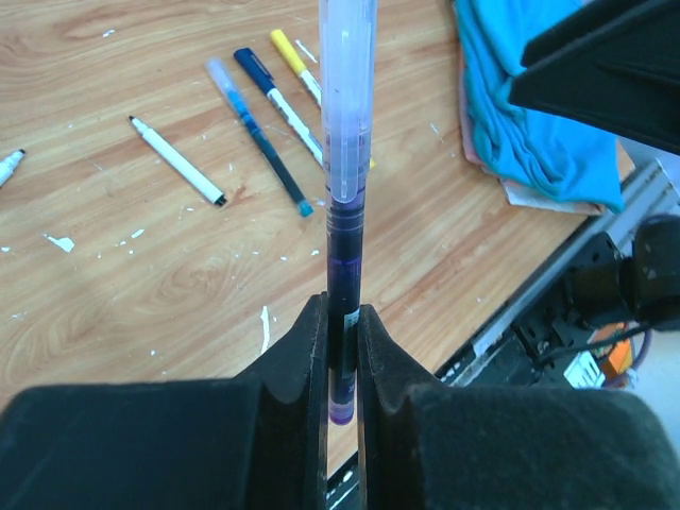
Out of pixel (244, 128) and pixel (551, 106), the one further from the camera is pixel (244, 128).
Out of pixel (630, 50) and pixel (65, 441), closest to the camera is pixel (65, 441).
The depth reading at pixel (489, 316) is 38.6 centimeters.
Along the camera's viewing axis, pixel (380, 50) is 41.0 centimeters out.
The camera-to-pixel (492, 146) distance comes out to 40.5 centimeters.
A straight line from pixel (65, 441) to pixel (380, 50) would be 44.2 centimeters long.
